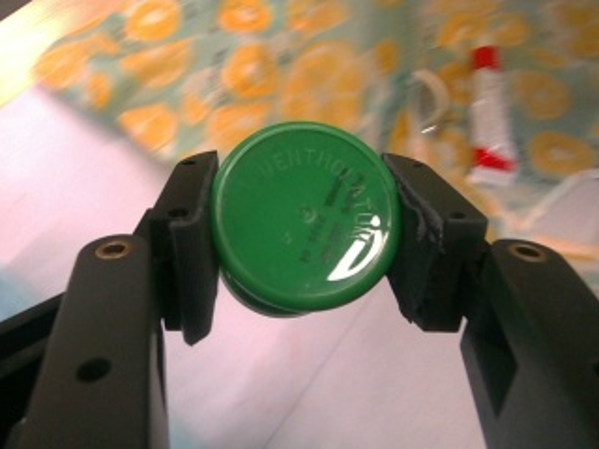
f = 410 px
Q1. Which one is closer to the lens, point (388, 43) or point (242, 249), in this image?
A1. Point (242, 249).

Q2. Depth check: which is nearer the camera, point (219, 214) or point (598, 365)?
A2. Point (598, 365).

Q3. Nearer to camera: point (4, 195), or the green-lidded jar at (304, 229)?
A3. The green-lidded jar at (304, 229).

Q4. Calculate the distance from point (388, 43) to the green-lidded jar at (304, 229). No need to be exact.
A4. 32 cm.

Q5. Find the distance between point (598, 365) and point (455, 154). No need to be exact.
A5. 28 cm.

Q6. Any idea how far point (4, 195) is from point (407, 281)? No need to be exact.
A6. 29 cm.

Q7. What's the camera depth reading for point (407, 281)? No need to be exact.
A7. 8 cm.

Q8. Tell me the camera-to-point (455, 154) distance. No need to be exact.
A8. 31 cm.

